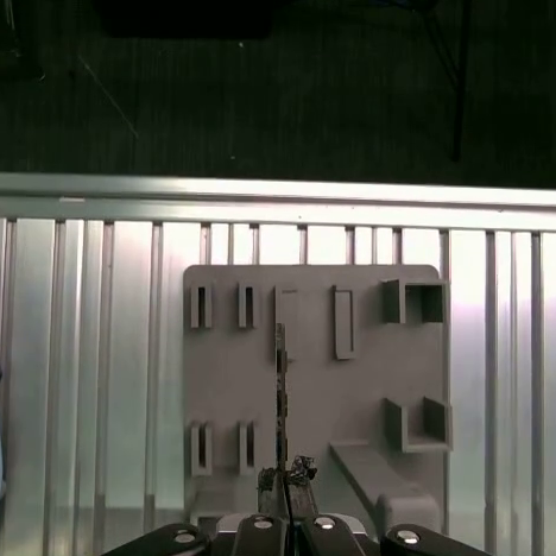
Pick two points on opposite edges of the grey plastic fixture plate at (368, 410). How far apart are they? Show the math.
Actual size ≈ 20.9 cm
Edge pixels: (184, 400), (444, 398)
Apparent size = √((444 - 184)² + (400 - 398)²) = 260 px
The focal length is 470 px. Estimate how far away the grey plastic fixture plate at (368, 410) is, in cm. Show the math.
Distance = focal length × actual size / apparent size = 470 × 20.9 / 260 = 37.8 cm
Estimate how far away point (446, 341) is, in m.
0.384
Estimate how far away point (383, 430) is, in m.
0.374
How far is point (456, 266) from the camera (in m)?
0.389
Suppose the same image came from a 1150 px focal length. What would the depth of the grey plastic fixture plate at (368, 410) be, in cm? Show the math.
Distance = focal length × actual size / apparent size = 1150 × 20.9 / 260 = 92.4 cm
